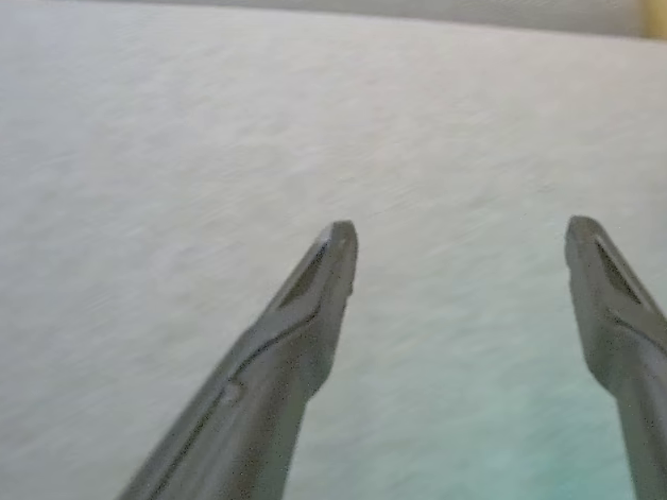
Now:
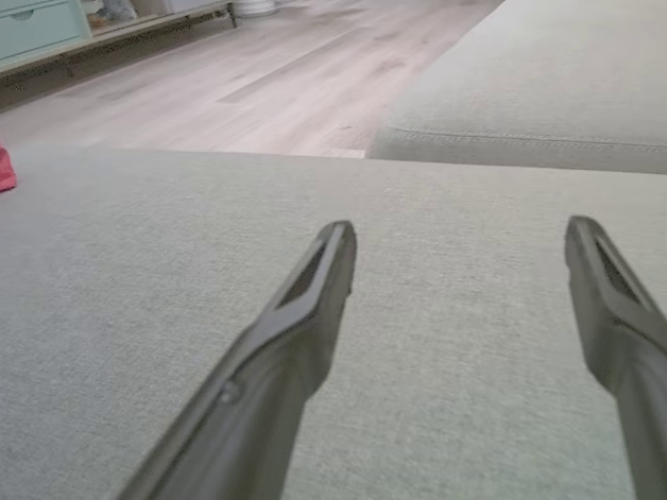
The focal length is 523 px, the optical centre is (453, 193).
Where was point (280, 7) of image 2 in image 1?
out of view
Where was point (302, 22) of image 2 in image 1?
out of view
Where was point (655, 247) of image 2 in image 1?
[275, 119]
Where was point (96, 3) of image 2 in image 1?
out of view
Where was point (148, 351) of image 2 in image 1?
out of view
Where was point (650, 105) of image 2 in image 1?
out of view
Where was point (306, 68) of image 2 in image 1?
out of view
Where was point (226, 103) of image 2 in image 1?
out of view
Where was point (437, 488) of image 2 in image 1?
out of view
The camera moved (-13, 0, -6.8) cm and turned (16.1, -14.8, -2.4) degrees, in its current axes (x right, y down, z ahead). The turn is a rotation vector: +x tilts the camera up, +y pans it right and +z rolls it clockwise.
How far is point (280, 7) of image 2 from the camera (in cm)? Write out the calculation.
Same point in image 1: out of view, so can't triangulate
Depth: about 356.8 cm
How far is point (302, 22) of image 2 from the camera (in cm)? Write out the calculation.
Same point in image 1: out of view, so can't triangulate
Depth: about 304.5 cm
